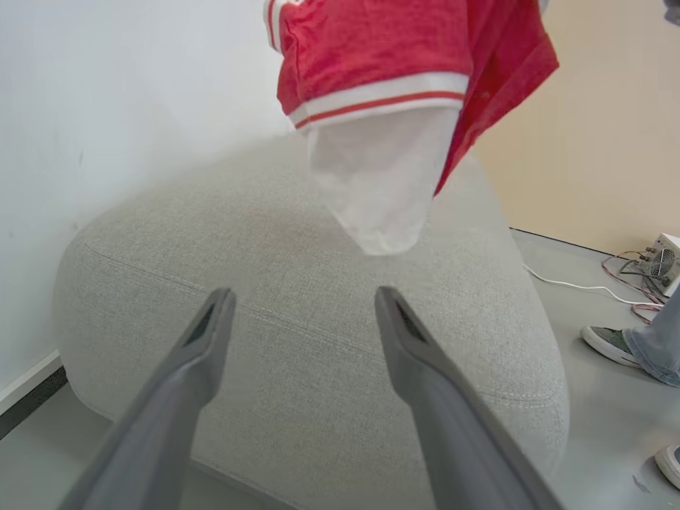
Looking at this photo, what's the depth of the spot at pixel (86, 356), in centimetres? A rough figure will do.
34 centimetres
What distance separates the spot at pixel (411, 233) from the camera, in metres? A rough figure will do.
0.26 metres
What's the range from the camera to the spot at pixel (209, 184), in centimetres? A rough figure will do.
45 centimetres
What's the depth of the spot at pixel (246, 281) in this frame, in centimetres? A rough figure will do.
32 centimetres
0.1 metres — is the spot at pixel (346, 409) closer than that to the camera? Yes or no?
No
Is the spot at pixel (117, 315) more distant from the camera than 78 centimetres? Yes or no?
No
